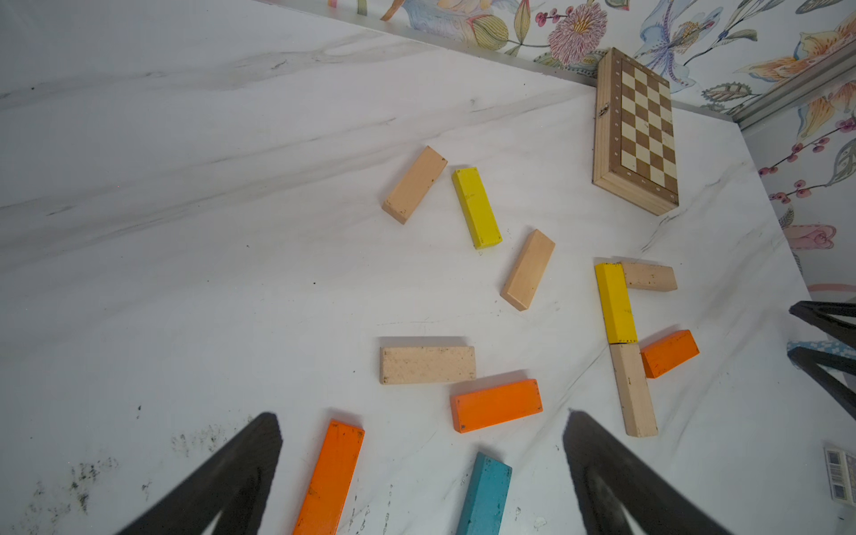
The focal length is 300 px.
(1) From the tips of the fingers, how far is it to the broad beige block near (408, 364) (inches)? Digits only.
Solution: 6.8
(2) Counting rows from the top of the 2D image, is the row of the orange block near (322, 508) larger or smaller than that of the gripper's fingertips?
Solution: larger
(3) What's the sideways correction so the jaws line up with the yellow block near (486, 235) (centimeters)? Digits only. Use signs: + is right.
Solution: +6.7
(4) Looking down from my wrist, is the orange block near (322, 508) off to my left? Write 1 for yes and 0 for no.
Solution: 1
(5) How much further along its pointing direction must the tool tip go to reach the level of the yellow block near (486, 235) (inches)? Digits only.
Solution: 9.5
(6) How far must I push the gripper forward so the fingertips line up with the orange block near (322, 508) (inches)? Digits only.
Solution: 2.2
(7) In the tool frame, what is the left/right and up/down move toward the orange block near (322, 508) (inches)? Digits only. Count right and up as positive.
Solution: [-2.9, -6.3]
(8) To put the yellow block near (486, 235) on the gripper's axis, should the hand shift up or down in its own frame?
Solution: down
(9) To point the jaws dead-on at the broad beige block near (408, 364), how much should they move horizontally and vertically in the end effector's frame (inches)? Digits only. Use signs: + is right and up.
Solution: [-0.5, -4.2]
